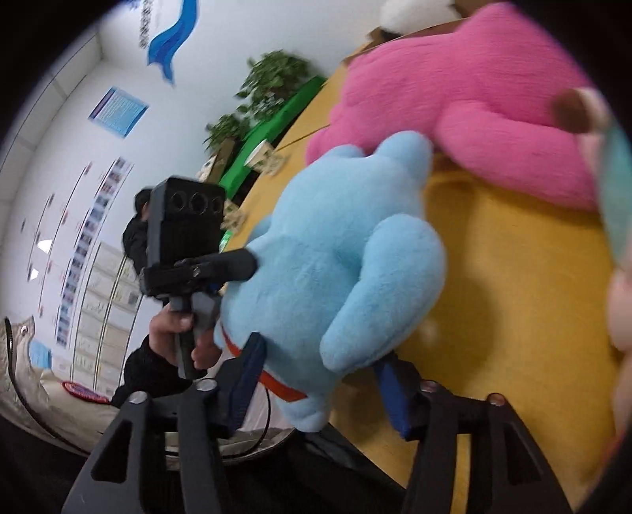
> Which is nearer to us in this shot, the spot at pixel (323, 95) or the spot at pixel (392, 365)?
spot at pixel (392, 365)
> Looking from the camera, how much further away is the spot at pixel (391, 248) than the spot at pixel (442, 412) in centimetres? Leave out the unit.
3
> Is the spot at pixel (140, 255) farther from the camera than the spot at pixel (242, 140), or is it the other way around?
spot at pixel (242, 140)
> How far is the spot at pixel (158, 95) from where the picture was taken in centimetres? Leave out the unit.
147
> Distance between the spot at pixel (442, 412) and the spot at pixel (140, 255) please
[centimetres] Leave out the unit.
151
